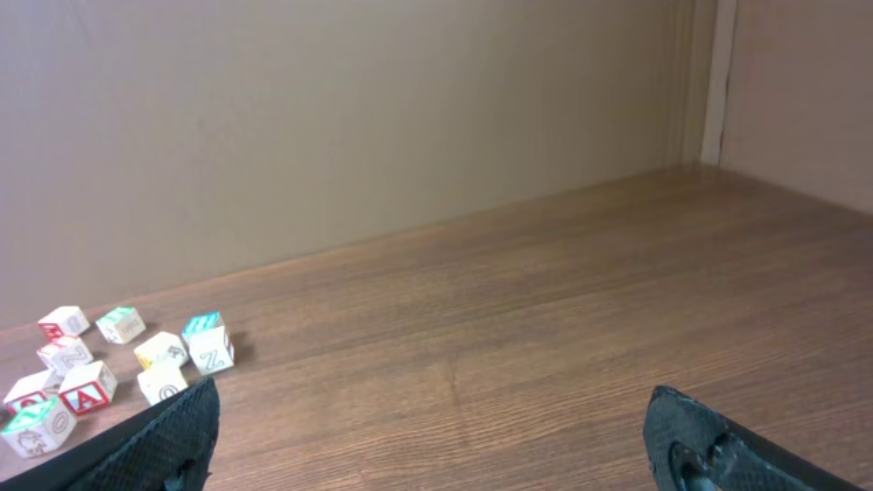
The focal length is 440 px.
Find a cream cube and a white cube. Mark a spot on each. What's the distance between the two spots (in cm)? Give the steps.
Cream cube: pixel (119, 325), depth ≈ 49.0 cm
White cube: pixel (64, 322), depth ≈ 51.5 cm
Difference in the image plane ≈ 8.2 cm
Depth difference = 51.5 - 49.0 = 2.5 cm
Straight-line distance = √(difference in the image plane² + depth difference²) = √(8.2² + 2.5²) = 8.6 cm
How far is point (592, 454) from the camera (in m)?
0.278
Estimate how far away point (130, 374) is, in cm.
43.8
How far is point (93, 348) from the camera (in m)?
0.495
